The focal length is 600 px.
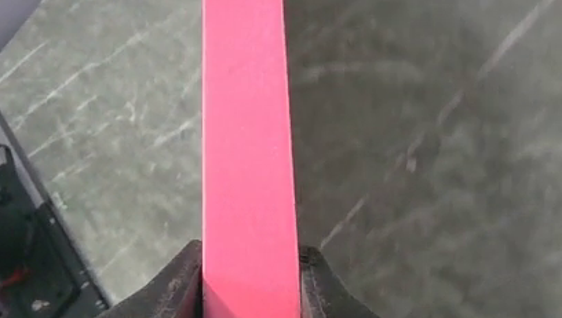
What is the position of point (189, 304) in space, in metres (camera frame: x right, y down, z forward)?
(-0.016, 0.026, 0.106)

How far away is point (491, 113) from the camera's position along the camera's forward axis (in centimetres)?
41.2

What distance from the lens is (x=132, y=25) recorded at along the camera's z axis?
63.0 centimetres

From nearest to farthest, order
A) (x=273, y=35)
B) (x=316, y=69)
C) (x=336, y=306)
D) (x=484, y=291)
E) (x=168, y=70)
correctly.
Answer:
(x=336, y=306), (x=273, y=35), (x=484, y=291), (x=316, y=69), (x=168, y=70)

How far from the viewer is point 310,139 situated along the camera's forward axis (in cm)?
47.5

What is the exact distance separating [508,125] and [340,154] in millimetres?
122

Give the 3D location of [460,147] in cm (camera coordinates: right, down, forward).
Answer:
(12.4, -0.7, 41.4)

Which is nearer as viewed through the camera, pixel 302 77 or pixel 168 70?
pixel 302 77

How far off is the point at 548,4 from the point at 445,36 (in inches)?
2.86

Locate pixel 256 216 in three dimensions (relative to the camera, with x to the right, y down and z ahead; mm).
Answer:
(-5, 12, 127)

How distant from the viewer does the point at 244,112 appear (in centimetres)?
13.9

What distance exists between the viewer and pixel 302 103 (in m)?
0.491

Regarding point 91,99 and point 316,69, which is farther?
point 91,99

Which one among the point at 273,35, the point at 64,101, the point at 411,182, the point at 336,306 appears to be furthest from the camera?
the point at 64,101

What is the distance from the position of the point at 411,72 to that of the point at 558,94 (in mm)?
105

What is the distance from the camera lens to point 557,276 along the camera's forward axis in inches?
14.08

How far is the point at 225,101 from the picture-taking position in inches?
5.50

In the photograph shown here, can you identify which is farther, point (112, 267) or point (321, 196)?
point (112, 267)

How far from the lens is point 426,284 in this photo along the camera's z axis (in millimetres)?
392

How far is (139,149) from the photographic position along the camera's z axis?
1.849ft

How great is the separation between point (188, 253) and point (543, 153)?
31.9 cm

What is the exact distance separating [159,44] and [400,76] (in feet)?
0.859

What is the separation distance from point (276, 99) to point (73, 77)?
1.844 feet
